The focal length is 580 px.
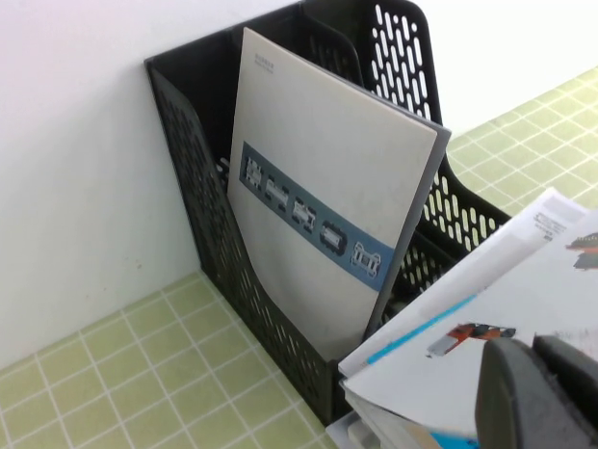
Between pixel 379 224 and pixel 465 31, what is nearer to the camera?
pixel 379 224

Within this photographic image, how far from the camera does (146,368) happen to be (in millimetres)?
617

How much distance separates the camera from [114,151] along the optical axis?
21.88 inches

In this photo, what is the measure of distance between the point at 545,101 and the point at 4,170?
72.2 cm

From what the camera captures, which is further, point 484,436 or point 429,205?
point 429,205

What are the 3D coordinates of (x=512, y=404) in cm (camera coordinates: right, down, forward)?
(3.1, 2.6, 8.6)

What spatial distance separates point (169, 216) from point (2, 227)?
0.532 ft

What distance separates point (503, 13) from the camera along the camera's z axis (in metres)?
0.732

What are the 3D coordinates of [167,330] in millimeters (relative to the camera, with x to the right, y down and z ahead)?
(-146, 118, 649)

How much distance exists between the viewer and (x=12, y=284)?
0.580 metres

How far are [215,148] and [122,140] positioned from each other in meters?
0.097

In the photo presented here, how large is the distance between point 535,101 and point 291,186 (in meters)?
0.534

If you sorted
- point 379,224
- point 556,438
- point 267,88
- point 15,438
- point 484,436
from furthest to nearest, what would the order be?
point 15,438
point 267,88
point 379,224
point 484,436
point 556,438

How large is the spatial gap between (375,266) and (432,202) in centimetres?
22.2

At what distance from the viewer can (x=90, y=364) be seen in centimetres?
62.6

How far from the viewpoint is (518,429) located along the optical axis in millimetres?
78

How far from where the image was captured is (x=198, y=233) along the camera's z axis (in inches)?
24.62

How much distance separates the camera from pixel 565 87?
2.920 feet

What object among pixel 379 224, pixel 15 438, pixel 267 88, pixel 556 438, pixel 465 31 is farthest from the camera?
pixel 465 31

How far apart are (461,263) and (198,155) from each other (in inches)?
9.17

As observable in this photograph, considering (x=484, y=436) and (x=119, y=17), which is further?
(x=119, y=17)

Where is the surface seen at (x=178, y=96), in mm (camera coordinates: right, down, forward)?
(-96, -102, 468)

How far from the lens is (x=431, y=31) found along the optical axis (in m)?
0.679
